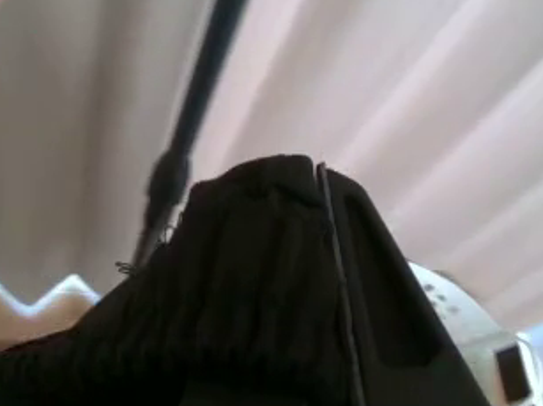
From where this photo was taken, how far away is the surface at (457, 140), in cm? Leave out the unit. 73.7
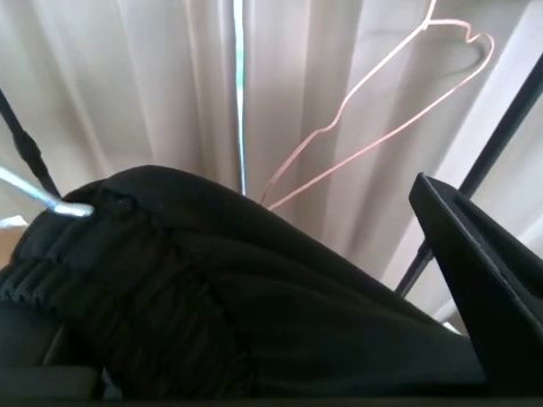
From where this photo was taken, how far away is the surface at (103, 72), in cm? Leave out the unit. 73.0
